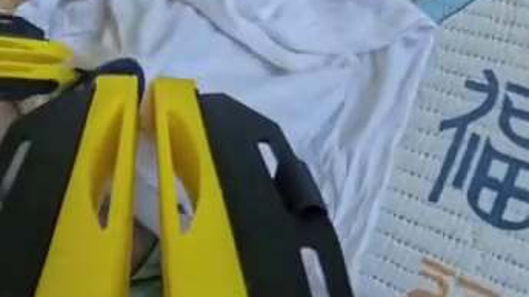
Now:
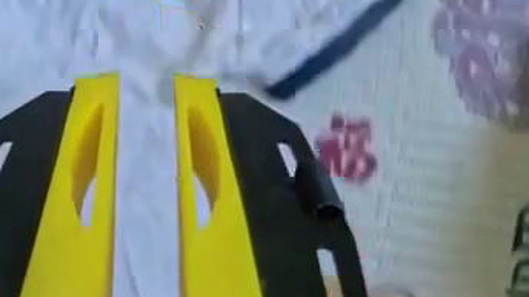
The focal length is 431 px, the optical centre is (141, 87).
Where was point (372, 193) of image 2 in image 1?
out of view
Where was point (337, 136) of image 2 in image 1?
out of view
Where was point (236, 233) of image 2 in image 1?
moved
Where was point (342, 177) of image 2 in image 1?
out of view
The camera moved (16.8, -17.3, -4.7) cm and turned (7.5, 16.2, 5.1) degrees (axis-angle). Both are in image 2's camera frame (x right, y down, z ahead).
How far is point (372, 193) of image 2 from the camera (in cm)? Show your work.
Same point in image 1: out of view, so can't triangulate
Depth by eye ≈ 26.5 cm
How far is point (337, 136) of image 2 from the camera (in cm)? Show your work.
Same point in image 1: out of view, so can't triangulate
Depth by eye ≈ 28.7 cm
